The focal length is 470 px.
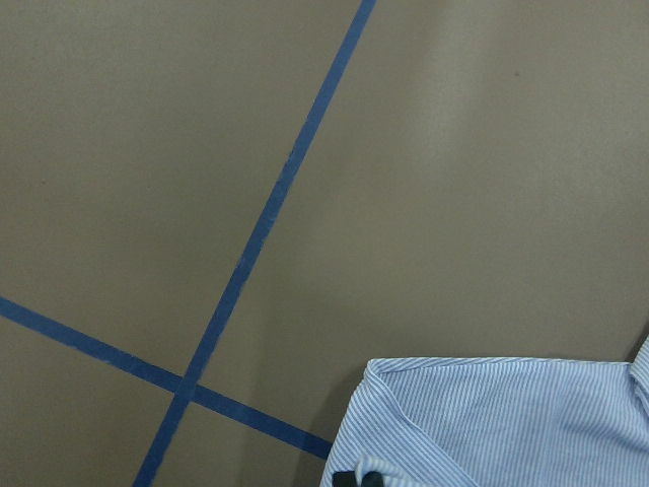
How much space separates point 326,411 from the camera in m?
0.277

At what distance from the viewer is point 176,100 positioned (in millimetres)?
322

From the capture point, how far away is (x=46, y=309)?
0.934ft

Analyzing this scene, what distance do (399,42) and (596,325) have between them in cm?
23.3

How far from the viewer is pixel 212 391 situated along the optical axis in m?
0.277

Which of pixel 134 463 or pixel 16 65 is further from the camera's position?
pixel 16 65

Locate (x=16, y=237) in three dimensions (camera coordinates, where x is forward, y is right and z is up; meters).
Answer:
(0.294, -0.193, 0.005)

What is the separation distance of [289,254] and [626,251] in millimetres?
220

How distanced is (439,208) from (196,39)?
0.681ft

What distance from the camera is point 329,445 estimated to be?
0.272 meters

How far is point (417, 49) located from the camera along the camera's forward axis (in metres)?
0.339

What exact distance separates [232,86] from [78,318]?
180 millimetres

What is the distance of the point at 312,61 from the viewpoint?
333mm

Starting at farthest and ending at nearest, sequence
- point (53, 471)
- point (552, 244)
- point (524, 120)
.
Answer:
1. point (524, 120)
2. point (552, 244)
3. point (53, 471)

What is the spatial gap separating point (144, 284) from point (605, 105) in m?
0.337

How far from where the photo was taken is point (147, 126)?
0.316 m

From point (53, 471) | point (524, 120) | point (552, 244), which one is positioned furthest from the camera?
point (524, 120)

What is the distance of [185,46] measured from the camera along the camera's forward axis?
33.2 centimetres

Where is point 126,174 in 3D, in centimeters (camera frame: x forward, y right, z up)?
(30.8, -13.0, 4.7)

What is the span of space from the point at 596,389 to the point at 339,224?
0.609 ft

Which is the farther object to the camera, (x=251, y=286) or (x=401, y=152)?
(x=401, y=152)

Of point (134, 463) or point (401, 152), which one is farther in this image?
point (401, 152)

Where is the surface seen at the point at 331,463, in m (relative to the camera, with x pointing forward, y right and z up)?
(0.248, 0.003, -0.114)
